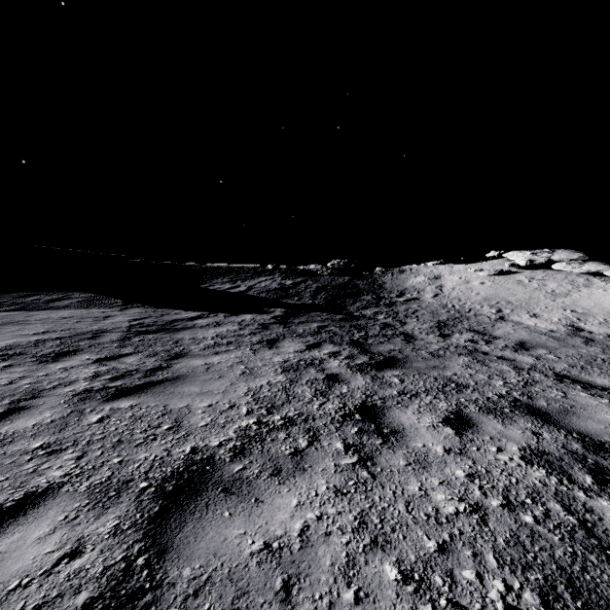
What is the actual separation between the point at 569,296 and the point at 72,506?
1523 centimetres

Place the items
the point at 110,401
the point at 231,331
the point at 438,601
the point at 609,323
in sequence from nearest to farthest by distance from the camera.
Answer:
the point at 438,601 < the point at 110,401 < the point at 231,331 < the point at 609,323

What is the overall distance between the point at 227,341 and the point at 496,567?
20.8 ft

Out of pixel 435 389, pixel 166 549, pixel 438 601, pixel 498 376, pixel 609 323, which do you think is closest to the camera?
pixel 438 601

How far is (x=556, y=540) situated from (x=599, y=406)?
10.6 ft

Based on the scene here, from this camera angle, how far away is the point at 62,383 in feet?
14.7

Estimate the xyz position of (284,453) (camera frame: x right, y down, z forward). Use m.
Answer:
(-0.19, 1.37, 2.87)

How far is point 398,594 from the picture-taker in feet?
5.23

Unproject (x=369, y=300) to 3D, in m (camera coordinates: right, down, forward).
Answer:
(2.99, -0.21, 14.44)

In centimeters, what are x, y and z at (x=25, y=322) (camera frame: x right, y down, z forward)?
(-765, 49, 858)

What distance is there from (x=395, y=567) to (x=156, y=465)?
6.50 ft

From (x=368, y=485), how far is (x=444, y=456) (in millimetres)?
898

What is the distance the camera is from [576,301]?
36.6 ft

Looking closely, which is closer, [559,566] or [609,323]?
[559,566]

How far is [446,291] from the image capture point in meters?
14.8

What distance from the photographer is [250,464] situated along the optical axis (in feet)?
8.82

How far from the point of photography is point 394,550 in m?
1.86

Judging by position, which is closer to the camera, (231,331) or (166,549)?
(166,549)

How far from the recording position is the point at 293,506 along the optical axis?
2.20 meters

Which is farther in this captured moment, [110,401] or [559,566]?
[110,401]

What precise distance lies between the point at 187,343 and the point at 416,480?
5.84 metres

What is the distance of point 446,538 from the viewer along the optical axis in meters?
1.95

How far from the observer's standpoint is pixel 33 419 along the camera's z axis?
3412mm
